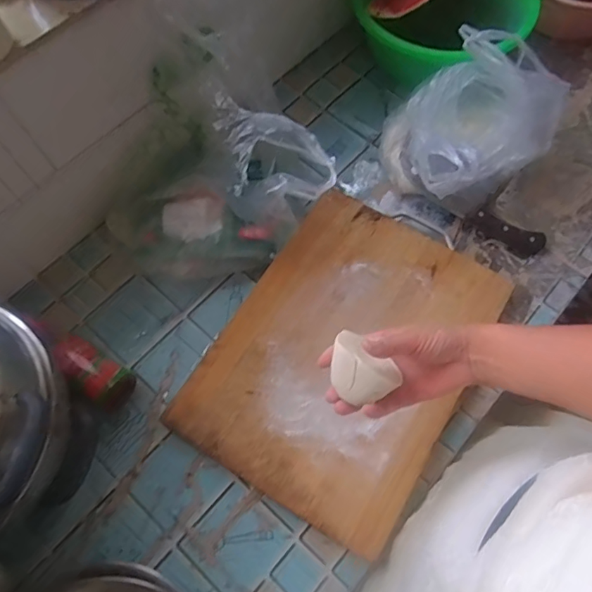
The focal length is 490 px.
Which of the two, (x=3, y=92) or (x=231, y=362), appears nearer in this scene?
(x=3, y=92)

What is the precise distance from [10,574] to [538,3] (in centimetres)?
103.8

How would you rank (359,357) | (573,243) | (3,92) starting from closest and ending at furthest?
(359,357), (3,92), (573,243)

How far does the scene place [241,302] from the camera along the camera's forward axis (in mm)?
679

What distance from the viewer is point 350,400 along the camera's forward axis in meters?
0.438

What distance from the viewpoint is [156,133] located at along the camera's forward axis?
65.1 centimetres

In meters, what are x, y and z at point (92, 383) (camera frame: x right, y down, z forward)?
(-0.239, 0.104, 0.588)

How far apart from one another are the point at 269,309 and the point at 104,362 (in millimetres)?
212

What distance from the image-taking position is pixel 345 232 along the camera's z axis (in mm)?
680

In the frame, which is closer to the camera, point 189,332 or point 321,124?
point 189,332

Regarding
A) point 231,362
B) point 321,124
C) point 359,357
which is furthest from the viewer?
point 321,124

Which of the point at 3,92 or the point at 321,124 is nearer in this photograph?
the point at 3,92

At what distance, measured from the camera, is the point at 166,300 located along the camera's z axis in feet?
2.249

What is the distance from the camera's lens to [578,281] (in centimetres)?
67.4

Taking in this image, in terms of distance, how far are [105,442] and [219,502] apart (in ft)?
0.521

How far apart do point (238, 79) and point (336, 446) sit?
448 mm

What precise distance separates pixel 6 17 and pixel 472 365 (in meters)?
0.588

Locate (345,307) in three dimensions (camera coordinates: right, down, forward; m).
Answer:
(0.067, 0.016, 0.652)

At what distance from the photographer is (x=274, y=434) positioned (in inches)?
22.97

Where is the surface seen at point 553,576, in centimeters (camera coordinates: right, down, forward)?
(12.4, 13.5, 22.7)

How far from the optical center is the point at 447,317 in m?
0.633

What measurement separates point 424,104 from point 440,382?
0.414 meters

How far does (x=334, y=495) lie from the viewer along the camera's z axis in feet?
1.832
